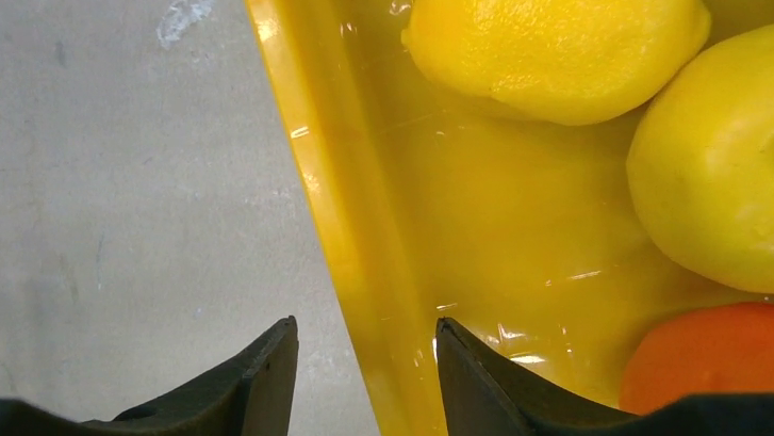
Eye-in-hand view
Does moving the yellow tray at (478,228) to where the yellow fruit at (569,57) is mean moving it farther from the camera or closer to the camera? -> Closer.
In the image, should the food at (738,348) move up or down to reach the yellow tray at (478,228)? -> Up.
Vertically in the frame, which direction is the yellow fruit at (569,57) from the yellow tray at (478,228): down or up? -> Up.
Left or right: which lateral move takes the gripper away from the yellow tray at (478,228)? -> Left.
